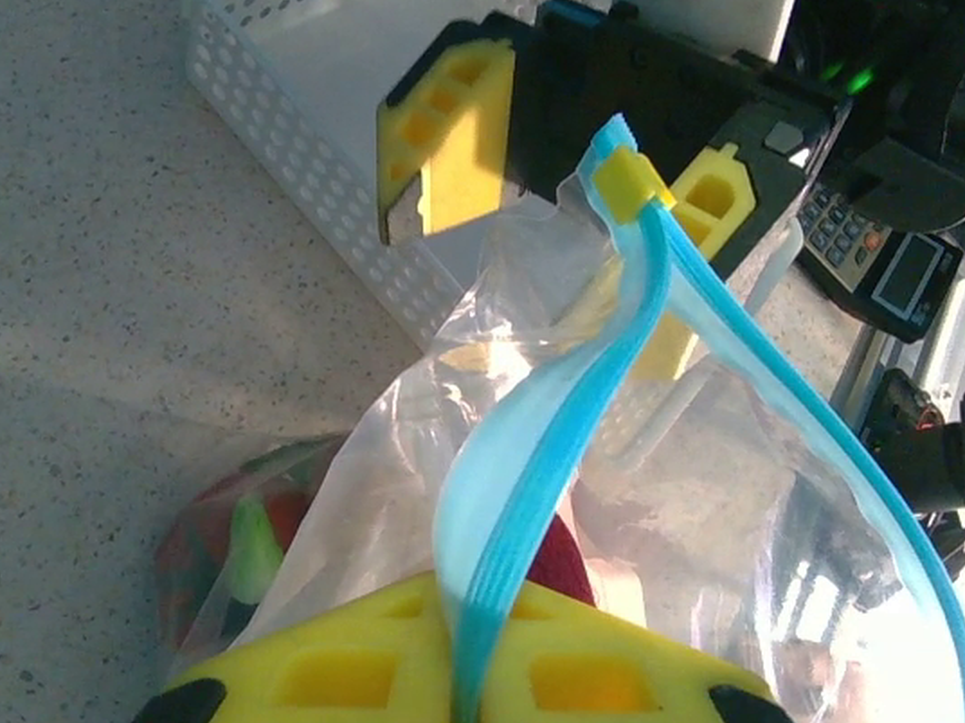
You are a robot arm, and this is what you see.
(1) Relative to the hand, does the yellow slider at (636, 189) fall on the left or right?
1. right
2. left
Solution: 1
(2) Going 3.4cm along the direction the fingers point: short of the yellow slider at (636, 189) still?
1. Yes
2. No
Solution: 1
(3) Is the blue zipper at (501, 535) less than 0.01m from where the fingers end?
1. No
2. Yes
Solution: 1
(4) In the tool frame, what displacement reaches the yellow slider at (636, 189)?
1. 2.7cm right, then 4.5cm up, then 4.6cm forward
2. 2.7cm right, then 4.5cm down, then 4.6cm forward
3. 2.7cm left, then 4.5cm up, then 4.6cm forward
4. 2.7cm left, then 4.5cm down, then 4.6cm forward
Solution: 1
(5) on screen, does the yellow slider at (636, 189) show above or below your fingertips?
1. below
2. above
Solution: 2
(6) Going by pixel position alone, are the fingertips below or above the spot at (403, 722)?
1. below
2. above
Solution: 2
